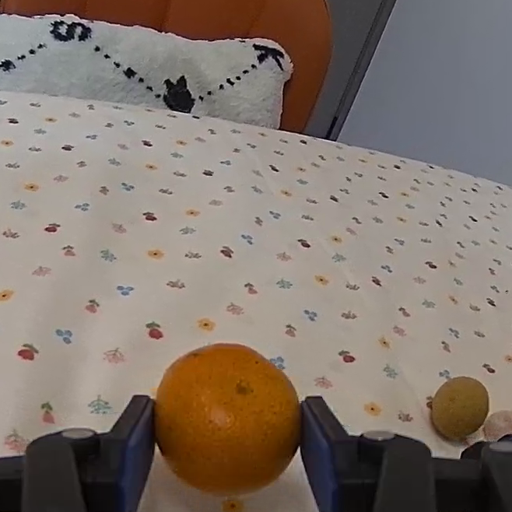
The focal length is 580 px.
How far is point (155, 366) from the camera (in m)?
0.217
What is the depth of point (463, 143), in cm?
142.0
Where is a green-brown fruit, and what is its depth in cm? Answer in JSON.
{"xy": [461, 404], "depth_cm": 22.5}
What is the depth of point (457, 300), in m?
0.325
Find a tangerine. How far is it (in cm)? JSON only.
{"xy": [227, 407], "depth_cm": 13.3}
